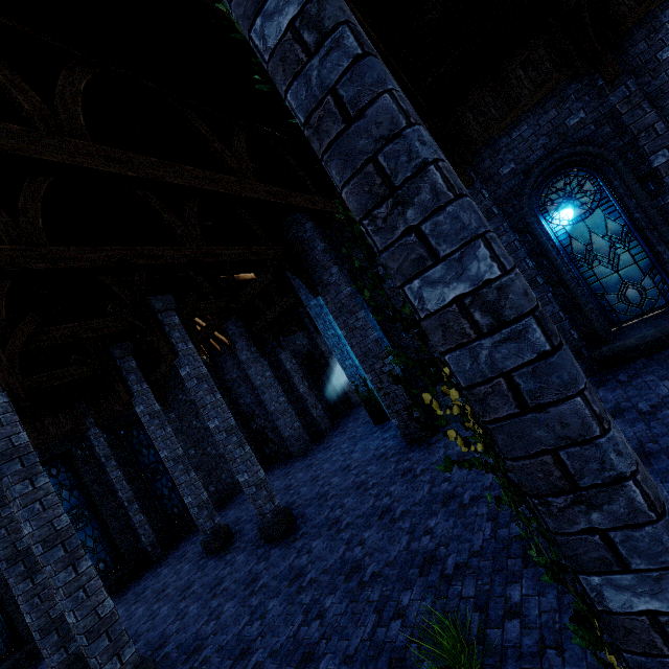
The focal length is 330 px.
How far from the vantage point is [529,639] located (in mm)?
3283

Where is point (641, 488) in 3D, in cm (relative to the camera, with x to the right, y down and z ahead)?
(128, 64, 139)

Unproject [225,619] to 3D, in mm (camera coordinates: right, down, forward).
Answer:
(-2143, 5588, 6562)

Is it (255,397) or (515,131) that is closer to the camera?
(515,131)

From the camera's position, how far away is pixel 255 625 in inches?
230

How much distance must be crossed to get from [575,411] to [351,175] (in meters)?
1.48

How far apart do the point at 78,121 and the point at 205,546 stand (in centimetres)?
1118

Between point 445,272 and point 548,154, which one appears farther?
point 548,154

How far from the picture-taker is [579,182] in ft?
24.4

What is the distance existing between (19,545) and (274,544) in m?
5.58

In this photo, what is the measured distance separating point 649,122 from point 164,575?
1727cm

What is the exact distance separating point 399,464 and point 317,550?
304 cm

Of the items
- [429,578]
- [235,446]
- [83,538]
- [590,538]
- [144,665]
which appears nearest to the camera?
[590,538]

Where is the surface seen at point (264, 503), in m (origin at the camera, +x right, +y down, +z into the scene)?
(-1.82, 4.43, 8.77)

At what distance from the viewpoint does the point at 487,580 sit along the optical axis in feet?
13.6

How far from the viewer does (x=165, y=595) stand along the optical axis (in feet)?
30.7

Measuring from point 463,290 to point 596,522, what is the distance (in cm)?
118

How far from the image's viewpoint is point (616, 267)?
24.5ft

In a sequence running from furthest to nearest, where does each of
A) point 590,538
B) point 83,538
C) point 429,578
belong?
point 83,538, point 429,578, point 590,538

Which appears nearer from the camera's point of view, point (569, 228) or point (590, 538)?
point (590, 538)

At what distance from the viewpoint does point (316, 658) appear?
4477mm

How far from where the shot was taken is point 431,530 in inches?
223

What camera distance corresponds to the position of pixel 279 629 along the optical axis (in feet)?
17.7
